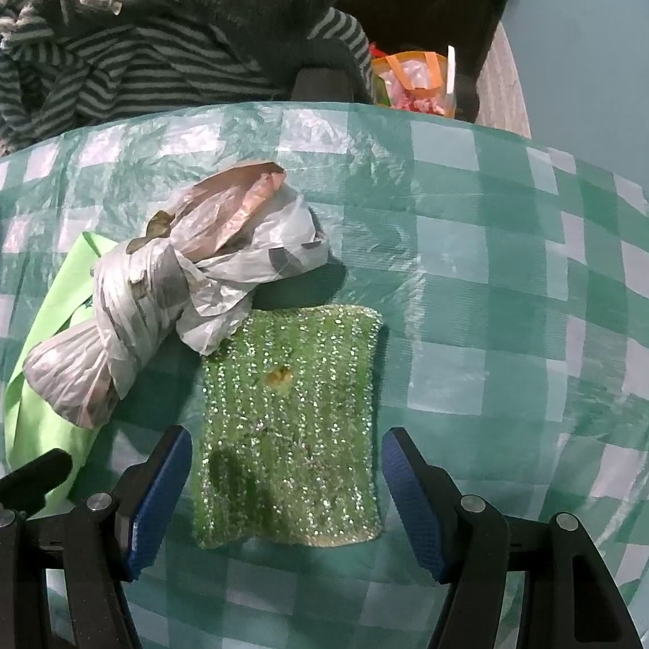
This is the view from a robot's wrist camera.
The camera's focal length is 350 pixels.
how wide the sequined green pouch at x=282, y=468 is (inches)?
2.7 in

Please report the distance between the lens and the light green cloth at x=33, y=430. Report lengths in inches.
6.7 in

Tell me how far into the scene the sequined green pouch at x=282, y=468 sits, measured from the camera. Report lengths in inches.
5.4 in

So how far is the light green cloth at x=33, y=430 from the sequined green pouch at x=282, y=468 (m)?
0.157 m

